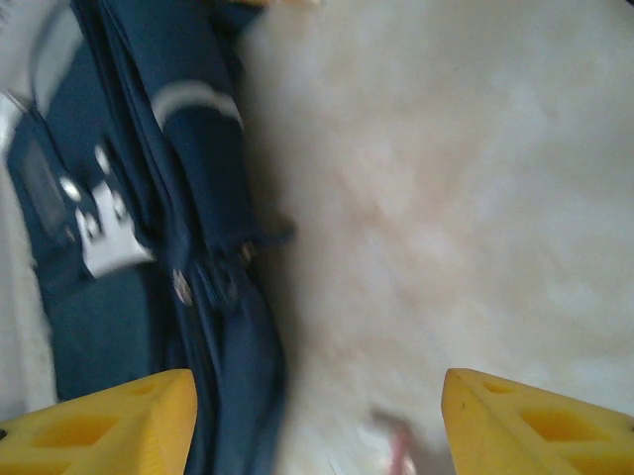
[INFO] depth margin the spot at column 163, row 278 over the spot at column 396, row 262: 2 inches
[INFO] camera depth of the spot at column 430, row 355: 8 inches
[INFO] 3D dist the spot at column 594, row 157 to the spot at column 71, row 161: 13 inches
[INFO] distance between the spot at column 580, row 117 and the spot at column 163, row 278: 9 inches
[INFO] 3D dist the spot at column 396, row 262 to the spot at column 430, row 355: 2 inches
